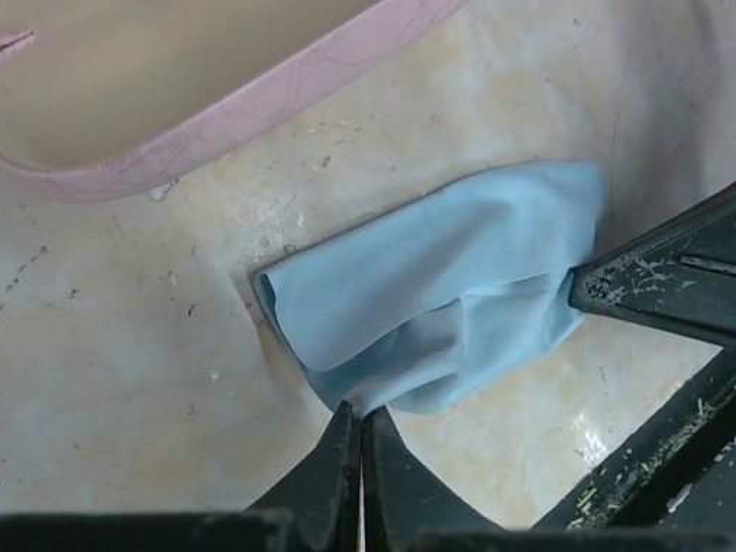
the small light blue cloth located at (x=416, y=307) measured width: 0.062 m
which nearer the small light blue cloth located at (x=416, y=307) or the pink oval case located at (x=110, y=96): the pink oval case
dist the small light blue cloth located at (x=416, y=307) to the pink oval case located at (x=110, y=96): 0.098 m
